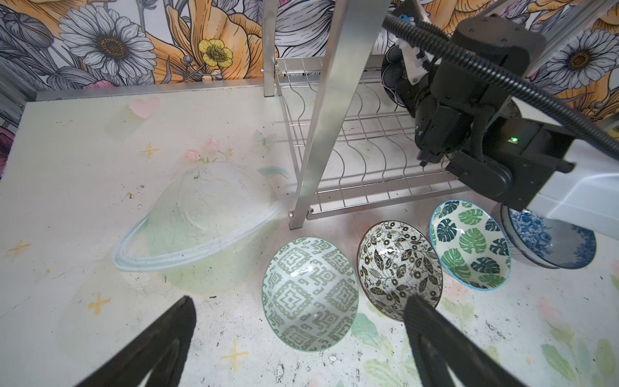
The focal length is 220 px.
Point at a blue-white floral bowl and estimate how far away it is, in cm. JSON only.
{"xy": [542, 241], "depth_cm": 34.9}
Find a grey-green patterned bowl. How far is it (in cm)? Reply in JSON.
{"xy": [310, 293], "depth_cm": 30.8}
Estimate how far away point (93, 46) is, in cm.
37.0
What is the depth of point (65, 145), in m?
0.356
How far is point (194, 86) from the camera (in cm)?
44.9
